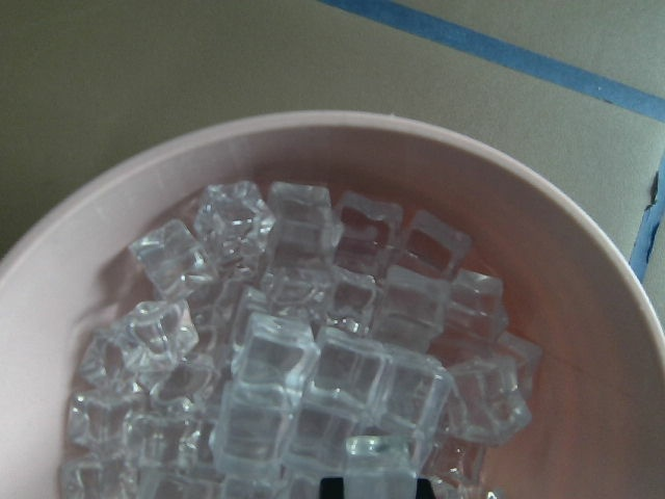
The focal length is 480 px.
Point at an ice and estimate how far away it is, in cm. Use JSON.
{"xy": [174, 259], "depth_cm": 15.7}
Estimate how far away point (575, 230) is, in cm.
12.9
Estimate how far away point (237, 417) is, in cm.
16.2
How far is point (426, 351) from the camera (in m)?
0.171
